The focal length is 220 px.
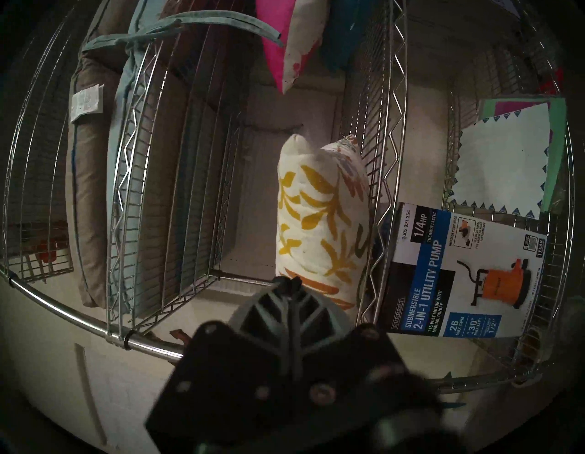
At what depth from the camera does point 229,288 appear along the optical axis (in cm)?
84.3

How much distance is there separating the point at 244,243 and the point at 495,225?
2.595ft

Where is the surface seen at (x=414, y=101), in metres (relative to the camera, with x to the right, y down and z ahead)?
(0.443, -0.447, 0.740)

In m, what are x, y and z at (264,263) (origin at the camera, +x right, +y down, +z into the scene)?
(-0.110, 0.158, 0.913)

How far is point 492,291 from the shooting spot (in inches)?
12.59

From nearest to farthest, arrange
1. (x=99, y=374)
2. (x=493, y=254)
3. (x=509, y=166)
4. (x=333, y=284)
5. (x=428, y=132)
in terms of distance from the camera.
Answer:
1. (x=333, y=284)
2. (x=493, y=254)
3. (x=509, y=166)
4. (x=428, y=132)
5. (x=99, y=374)

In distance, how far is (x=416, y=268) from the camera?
32.3 centimetres

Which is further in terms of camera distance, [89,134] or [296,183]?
[89,134]

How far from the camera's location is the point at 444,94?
73.2cm

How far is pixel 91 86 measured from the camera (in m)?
0.317

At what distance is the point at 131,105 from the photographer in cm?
28.3

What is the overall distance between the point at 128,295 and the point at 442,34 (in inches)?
39.12

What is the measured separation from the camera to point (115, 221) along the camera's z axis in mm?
302

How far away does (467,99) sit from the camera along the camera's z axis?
61.6 centimetres

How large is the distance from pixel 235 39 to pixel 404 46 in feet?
1.756

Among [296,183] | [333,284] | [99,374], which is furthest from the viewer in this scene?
[99,374]

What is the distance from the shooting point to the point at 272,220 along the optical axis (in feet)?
2.933

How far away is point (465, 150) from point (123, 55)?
2.730 ft

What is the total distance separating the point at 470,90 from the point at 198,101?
2.671 feet

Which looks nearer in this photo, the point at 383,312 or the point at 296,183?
the point at 296,183

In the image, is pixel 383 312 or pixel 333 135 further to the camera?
pixel 333 135

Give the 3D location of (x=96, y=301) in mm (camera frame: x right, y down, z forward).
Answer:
(-387, 150, 379)

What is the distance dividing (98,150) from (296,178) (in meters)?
0.406
